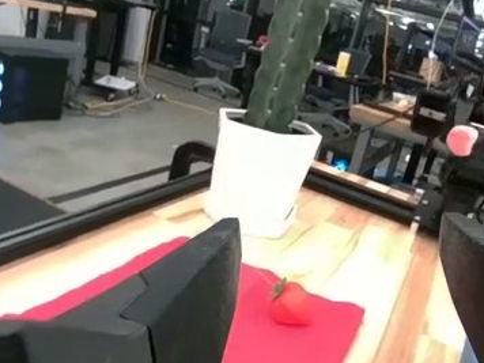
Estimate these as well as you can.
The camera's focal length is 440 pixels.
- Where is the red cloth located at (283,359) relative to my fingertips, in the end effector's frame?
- 2.3 cm left, 23.1 cm down, 19.4 cm forward
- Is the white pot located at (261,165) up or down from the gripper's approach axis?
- Down
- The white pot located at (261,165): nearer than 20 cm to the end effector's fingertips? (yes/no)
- No
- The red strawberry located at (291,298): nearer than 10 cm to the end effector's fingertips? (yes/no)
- No
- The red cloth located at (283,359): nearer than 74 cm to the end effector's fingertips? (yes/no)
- Yes
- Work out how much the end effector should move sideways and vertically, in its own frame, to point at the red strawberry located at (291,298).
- 1.7 cm left, 20.9 cm down
